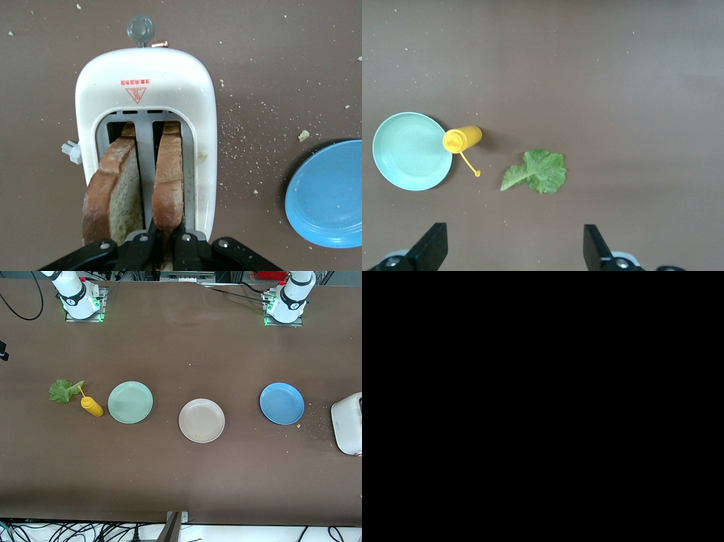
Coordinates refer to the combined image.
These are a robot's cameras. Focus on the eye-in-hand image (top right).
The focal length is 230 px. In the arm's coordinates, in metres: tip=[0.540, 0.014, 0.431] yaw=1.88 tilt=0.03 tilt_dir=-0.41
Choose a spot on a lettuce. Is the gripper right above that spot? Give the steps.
Lettuce: pixel (539, 171)
Going straight down, the gripper lands at: (529, 145)
Gap right in the picture ≈ 0.022 m
Gap up in the picture ≈ -0.063 m
Picture right, in the arm's axes = (cos(yaw), sin(yaw)) = (cos(1.88), sin(1.88)) = (-0.304, 0.953)
Picture up, in the arm's axes = (-sin(yaw), cos(yaw)) = (-0.953, -0.304)
Move = gap right × picture right + gap up × picture up = 0.022 × (-0.304, 0.953) + (-0.063) × (-0.953, -0.304) = (0.053, 0.040) m
Goal = tip + move = (0.540, 0.014) + (0.053, 0.040) = (0.593, 0.054) m
Length of the move = √(0.053² + 0.040²) = 0.066 m
Lined up (within 0.02 m)? 0.066 ≥ 0.02, so no
